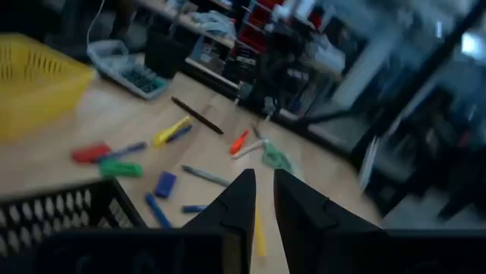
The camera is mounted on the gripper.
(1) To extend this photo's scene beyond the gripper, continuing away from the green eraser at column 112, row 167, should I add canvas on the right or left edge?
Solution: right
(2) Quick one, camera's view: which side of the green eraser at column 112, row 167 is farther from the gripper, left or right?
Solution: left
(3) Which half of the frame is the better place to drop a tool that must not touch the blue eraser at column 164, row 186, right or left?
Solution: right
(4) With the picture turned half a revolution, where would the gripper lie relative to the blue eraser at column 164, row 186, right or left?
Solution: left
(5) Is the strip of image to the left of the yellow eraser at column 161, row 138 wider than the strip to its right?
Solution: no
